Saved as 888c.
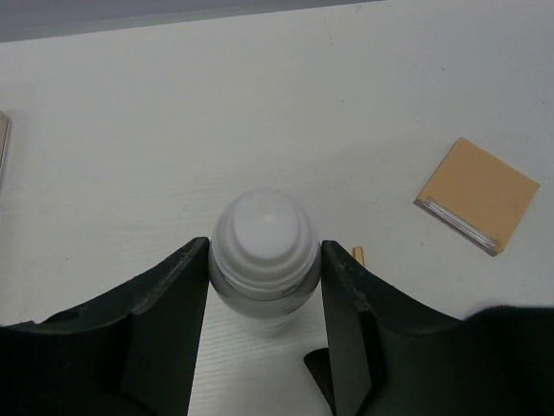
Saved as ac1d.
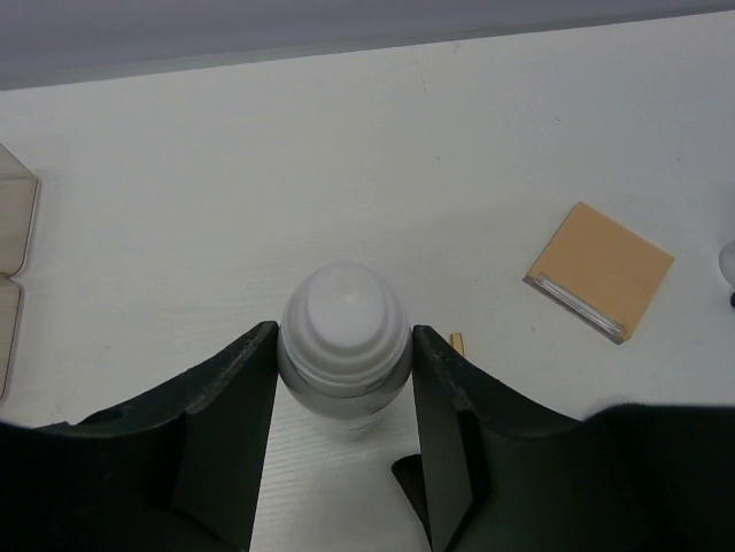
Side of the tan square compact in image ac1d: right.
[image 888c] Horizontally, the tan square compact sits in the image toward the right.
